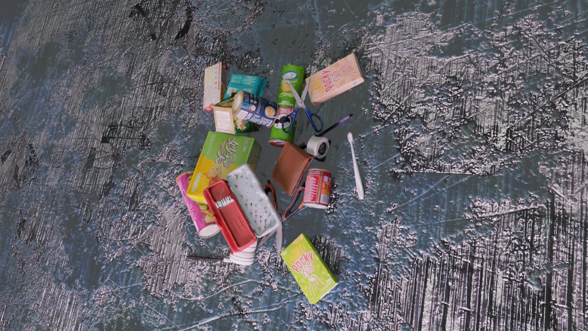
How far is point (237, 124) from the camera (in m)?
1.193
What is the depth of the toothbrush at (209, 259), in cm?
124.6
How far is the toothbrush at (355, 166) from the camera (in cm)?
107.5
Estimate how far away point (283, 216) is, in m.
1.146
